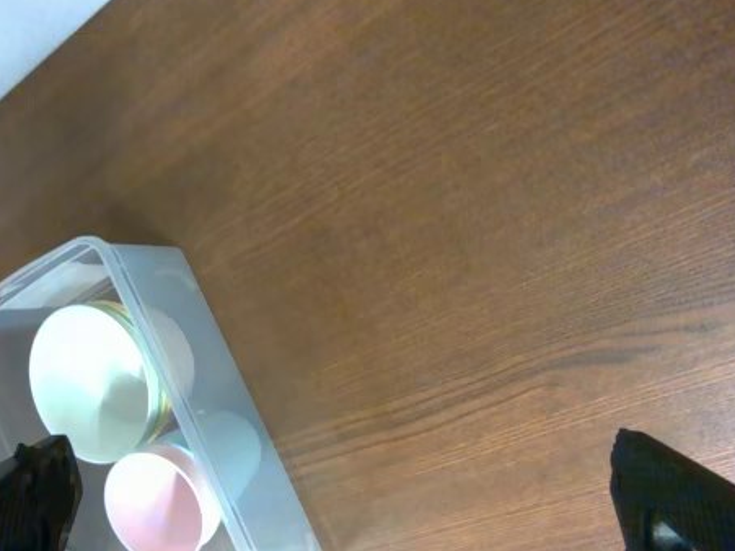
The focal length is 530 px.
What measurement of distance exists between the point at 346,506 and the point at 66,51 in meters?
0.451

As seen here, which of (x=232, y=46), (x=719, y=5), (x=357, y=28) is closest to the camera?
(x=719, y=5)

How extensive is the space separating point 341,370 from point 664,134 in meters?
0.259

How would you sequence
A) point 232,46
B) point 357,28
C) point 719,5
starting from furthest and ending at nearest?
point 232,46 → point 357,28 → point 719,5

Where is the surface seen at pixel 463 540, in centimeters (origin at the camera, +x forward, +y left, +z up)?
(38.1, -6.8, -18.8)

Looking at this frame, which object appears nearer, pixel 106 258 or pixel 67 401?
pixel 106 258

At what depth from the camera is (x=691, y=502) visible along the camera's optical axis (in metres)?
0.077

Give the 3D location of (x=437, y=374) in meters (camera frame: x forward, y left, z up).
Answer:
(0.375, -0.048, -0.069)

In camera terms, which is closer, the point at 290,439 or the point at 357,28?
the point at 357,28

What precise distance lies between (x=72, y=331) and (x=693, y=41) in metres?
0.449

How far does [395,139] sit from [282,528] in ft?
0.955

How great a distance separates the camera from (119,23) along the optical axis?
1.392 feet

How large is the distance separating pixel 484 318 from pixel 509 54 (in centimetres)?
17.1

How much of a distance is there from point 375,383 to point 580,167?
201 millimetres

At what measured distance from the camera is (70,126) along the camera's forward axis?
1.476 feet

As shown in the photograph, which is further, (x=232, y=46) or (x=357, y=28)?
(x=232, y=46)

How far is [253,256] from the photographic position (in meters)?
0.408

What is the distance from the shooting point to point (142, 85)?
1.388 feet

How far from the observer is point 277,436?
416 millimetres

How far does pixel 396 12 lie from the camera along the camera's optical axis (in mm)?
358

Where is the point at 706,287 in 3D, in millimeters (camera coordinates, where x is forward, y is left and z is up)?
(323, -199, -7)

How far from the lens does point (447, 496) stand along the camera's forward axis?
1.252 feet

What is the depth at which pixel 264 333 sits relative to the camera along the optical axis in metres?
0.411
